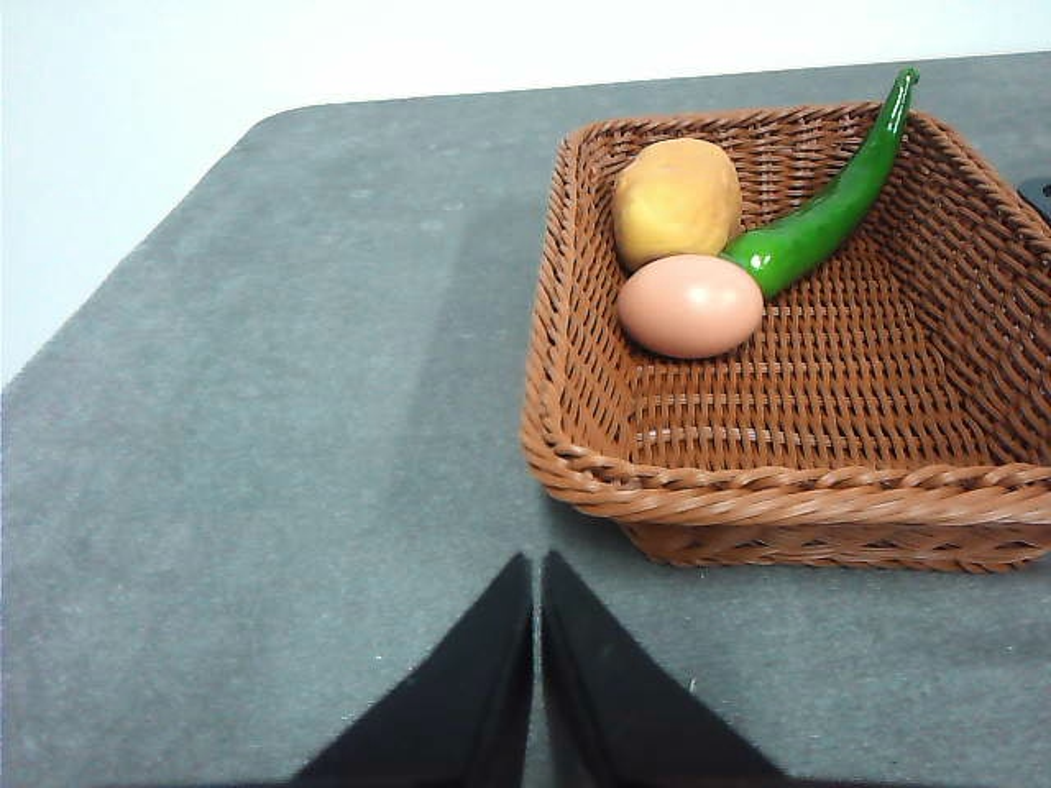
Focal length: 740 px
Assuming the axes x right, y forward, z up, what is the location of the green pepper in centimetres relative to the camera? (10.9, 33.7, 6.4)
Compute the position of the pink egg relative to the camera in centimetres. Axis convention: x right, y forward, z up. (6.0, 29.9, 3.6)
